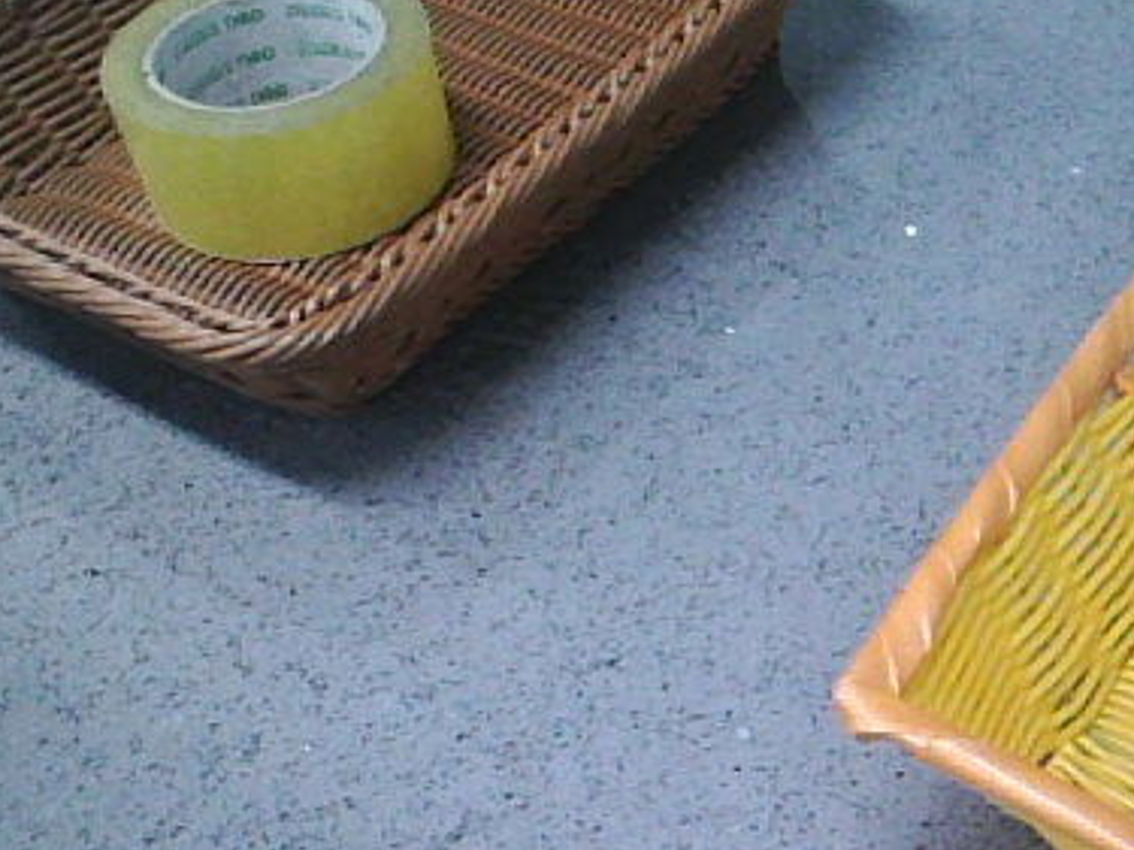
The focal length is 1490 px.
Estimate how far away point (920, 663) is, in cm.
32.3
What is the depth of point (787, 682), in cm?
41.1
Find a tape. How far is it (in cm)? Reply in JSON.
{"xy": [297, 58], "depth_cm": 55.3}
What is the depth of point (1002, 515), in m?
0.354
